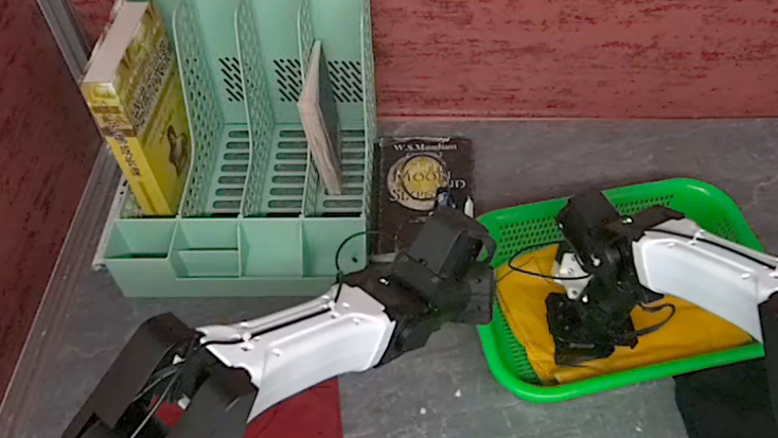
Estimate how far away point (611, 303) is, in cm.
82.4
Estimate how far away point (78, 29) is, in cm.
111.8
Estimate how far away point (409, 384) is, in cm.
94.9
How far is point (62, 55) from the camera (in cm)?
112.3
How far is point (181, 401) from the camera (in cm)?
52.8
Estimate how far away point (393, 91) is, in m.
1.236
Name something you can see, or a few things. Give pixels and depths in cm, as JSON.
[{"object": "mint green desk organizer", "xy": [257, 220], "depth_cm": 100.4}, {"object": "yellow book", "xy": [134, 97], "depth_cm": 94.9}, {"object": "thin grey book", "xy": [317, 103], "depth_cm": 99.9}]
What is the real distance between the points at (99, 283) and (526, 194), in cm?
60.9
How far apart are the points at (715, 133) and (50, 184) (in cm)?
101.2
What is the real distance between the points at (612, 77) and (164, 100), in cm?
66.7
